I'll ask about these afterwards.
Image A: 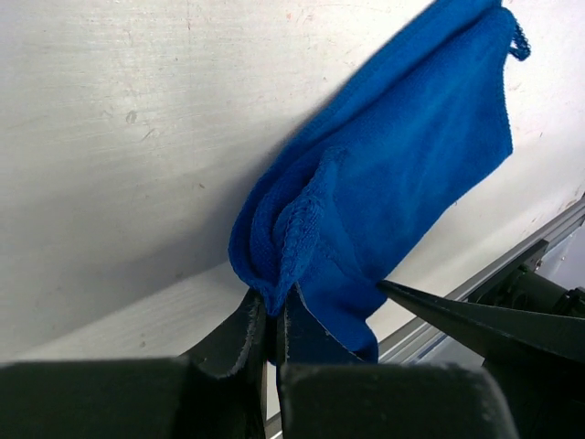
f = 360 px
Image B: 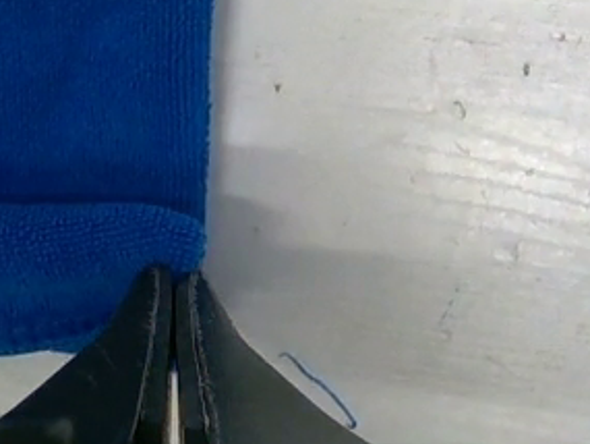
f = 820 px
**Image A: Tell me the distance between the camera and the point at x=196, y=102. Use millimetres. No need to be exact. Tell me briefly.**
Roughly 119 millimeters.

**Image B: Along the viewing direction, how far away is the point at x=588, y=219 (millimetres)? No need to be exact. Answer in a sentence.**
The camera is 167 millimeters from the point at x=588, y=219.

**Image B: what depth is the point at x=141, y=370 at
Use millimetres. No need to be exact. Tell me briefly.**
Depth: 95 millimeters.

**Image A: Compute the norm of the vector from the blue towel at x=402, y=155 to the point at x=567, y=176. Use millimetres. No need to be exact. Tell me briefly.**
Just about 399 millimeters.

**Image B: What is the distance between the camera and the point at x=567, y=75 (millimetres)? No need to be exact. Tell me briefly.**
158 millimeters from the camera.

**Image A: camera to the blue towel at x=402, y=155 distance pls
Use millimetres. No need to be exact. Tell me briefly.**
191 millimeters, roughly.

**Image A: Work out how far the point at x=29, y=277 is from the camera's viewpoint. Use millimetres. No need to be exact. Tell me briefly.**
Roughly 112 millimeters from the viewpoint.

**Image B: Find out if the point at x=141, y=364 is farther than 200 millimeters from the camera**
Nope.

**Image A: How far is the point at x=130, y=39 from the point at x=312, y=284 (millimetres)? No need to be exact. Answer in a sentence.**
I get 130 millimeters.

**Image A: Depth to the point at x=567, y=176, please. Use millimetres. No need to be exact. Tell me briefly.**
459 millimeters, roughly.

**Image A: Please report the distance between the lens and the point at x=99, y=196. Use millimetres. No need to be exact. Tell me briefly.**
114 millimeters.

